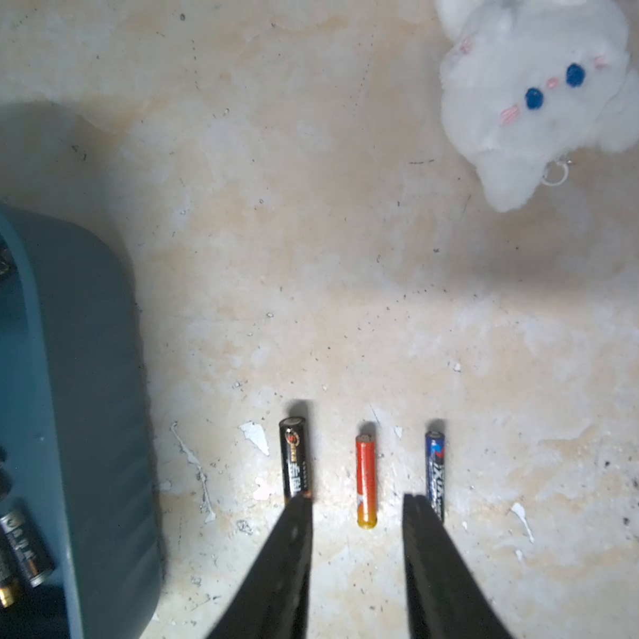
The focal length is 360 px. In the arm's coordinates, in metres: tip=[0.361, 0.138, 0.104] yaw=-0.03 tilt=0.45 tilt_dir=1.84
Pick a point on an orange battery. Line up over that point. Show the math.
Orange battery: at (364, 442)
Going straight down, the gripper lands at: (374, 412)
Offset right in the picture: about -0.005 m
Offset up in the picture: about -0.013 m
Picture right, in the arm's axes = (cos(yaw), sin(yaw)) = (cos(-0.03), sin(-0.03)) = (1.000, -0.030)
Picture up, in the arm's axes = (-sin(yaw), cos(yaw)) = (0.030, 1.000)
Move = offset right * picture right + offset up * picture up = -0.005 * (1.000, -0.030) + (-0.013) * (0.030, 1.000) = (-0.005, -0.013) m
Target = tip + move = (0.361, 0.138) + (-0.005, -0.013) = (0.356, 0.125) m
Distance to move = sqrt((-0.005)^2 + (-0.013)^2) = 0.014 m
Already lined up (within 0.02 m)? 0.014 < 0.02, so yes
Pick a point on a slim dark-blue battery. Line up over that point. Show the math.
Slim dark-blue battery: at (435, 437)
Going straight down, the gripper lands at: (374, 412)
Offset right in the picture: about 0.030 m
Offset up in the picture: about -0.009 m
Picture right, in the arm's axes = (cos(yaw), sin(yaw)) = (cos(-0.03), sin(-0.03)) = (1.000, -0.030)
Picture up, in the arm's axes = (-sin(yaw), cos(yaw)) = (0.030, 1.000)
Move = offset right * picture right + offset up * picture up = 0.030 * (1.000, -0.030) + (-0.009) * (0.030, 1.000) = (0.030, -0.010) m
Target = tip + move = (0.361, 0.138) + (0.030, -0.010) = (0.391, 0.128) m
Distance to move = sqrt(0.030^2 + (-0.010)^2) = 0.032 m
Already lined up (within 0.02 m)? 0.032 >= 0.02, so no
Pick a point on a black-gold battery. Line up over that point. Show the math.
Black-gold battery: at (293, 424)
Going straight down, the gripper lands at: (374, 412)
Offset right in the picture: about -0.041 m
Offset up in the picture: about -0.005 m
Picture right, in the arm's axes = (cos(yaw), sin(yaw)) = (cos(-0.03), sin(-0.03)) = (1.000, -0.030)
Picture up, in the arm's axes = (-sin(yaw), cos(yaw)) = (0.030, 1.000)
Move = offset right * picture right + offset up * picture up = -0.041 * (1.000, -0.030) + (-0.005) * (0.030, 1.000) = (-0.041, -0.004) m
Target = tip + move = (0.361, 0.138) + (-0.041, -0.004) = (0.320, 0.134) m
Distance to move = sqrt((-0.041)^2 + (-0.004)^2) = 0.041 m
Already lined up (within 0.02 m)? 0.041 >= 0.02, so no
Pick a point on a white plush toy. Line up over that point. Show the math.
White plush toy: at (545, 91)
Going straight down, the gripper lands at: (374, 412)
Offset right in the picture: about 0.063 m
Offset up in the picture: about 0.126 m
Picture right, in the arm's axes = (cos(yaw), sin(yaw)) = (cos(-0.03), sin(-0.03)) = (1.000, -0.030)
Picture up, in the arm's axes = (-sin(yaw), cos(yaw)) = (0.030, 1.000)
Move = offset right * picture right + offset up * picture up = 0.063 * (1.000, -0.030) + 0.126 * (0.030, 1.000) = (0.067, 0.124) m
Target = tip + move = (0.361, 0.138) + (0.067, 0.124) = (0.428, 0.262) m
Distance to move = sqrt(0.067^2 + 0.124^2) = 0.141 m
Already lined up (within 0.02 m)? 0.141 >= 0.02, so no
